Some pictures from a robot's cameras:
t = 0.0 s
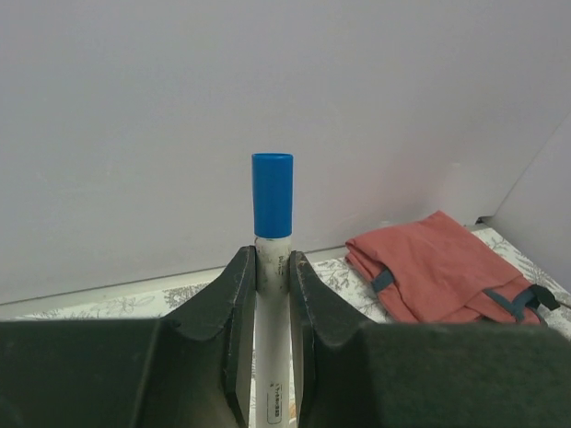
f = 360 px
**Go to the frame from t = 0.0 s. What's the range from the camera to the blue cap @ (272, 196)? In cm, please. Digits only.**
13.1

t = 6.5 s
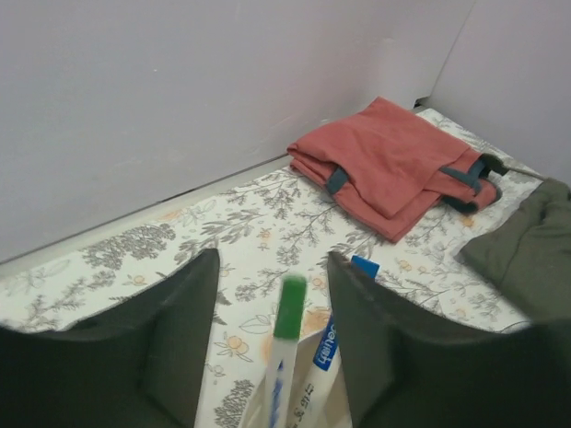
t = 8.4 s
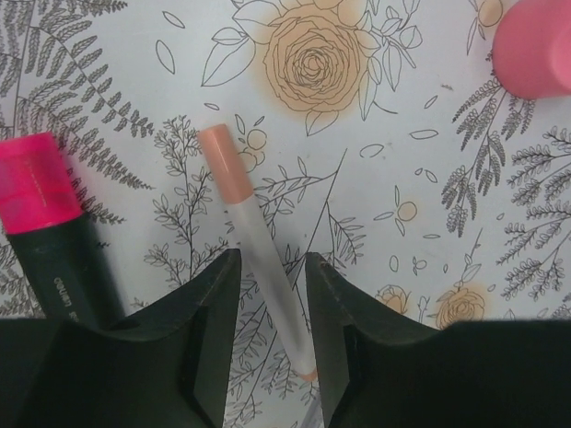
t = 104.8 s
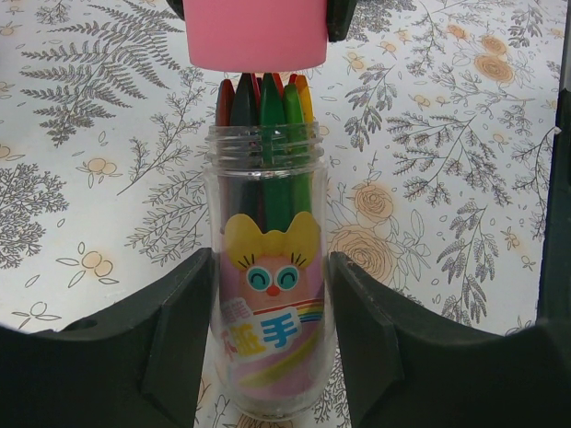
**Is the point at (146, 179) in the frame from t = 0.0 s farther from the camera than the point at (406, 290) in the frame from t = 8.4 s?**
yes

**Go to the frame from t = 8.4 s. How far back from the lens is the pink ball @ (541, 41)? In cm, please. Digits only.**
13.3

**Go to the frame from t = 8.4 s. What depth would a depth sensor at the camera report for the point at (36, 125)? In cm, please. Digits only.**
13.2

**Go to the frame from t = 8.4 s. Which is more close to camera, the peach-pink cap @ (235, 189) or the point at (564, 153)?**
peach-pink cap @ (235, 189)

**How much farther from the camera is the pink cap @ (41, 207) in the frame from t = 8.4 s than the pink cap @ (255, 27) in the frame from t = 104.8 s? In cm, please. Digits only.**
3.5

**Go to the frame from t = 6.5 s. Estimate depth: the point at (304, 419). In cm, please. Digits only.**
17.0

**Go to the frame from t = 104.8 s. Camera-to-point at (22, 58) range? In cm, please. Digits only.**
24.0

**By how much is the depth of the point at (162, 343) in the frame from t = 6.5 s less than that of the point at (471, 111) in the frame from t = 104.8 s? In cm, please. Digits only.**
23.6

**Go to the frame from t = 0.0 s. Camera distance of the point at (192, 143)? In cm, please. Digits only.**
35.7

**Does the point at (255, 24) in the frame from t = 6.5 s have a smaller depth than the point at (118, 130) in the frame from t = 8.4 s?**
no

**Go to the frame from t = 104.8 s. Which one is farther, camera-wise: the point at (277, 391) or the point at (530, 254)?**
point at (530, 254)

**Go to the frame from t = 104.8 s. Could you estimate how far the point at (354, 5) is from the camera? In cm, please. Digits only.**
10.1

